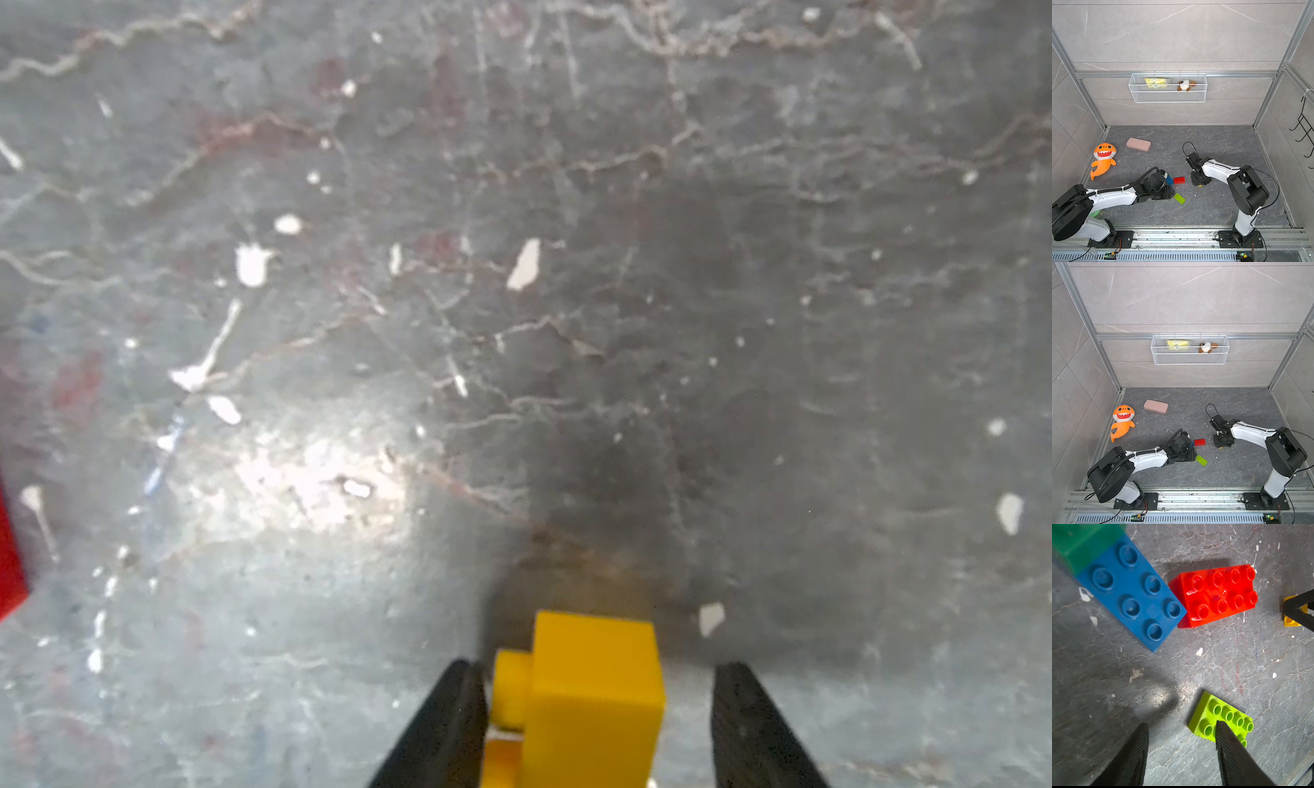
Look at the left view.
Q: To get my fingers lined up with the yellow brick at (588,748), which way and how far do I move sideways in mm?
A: left: 3 mm
